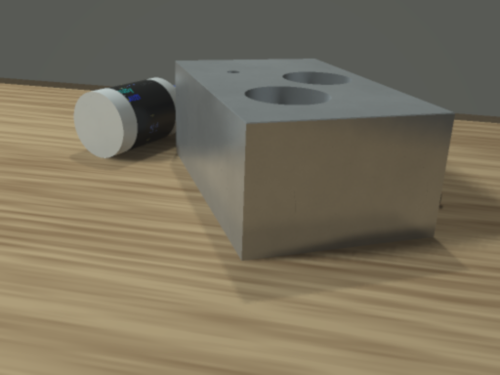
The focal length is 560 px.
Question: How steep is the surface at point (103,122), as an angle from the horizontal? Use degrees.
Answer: 90

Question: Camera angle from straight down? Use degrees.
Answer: 68

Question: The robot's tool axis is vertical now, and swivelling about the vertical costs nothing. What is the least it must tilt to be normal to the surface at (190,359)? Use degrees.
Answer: 0

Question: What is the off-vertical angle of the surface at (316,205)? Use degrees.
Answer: 0

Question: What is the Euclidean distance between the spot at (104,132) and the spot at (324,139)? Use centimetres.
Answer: 20.4

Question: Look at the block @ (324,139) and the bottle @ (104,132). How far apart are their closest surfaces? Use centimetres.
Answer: 1.4

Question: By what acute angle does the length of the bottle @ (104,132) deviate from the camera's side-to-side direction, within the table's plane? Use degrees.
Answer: 59

